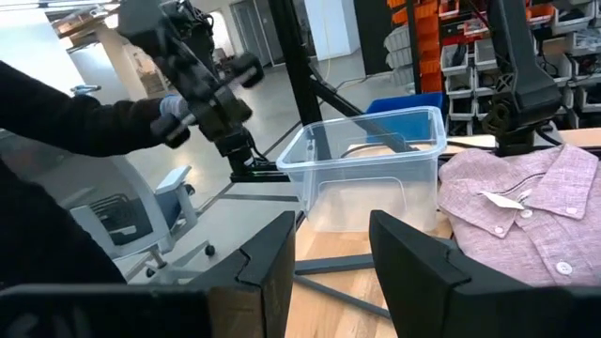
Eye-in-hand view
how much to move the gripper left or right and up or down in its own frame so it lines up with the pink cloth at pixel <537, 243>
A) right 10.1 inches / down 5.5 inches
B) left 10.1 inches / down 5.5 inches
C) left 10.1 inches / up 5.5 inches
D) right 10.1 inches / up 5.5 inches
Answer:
A)
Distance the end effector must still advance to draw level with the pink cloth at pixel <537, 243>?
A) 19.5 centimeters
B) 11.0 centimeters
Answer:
A)
